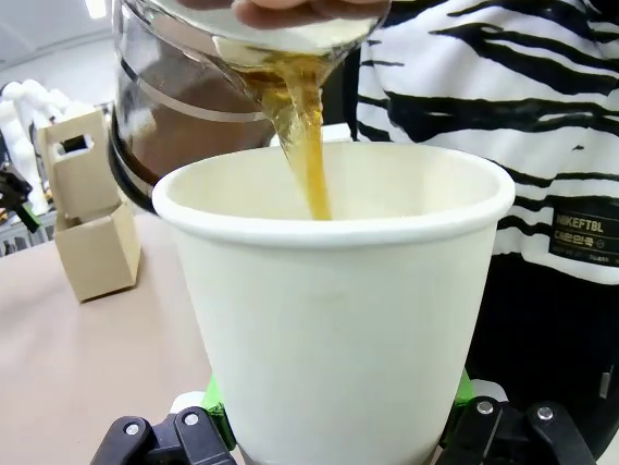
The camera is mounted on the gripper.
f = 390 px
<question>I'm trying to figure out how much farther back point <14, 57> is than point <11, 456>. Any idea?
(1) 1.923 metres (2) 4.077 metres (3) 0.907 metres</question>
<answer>2</answer>
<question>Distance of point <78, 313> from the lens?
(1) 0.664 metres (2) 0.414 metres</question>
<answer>2</answer>
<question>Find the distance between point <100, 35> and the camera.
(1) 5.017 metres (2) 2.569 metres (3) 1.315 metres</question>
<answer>1</answer>
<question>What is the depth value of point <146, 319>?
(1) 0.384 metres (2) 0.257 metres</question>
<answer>1</answer>
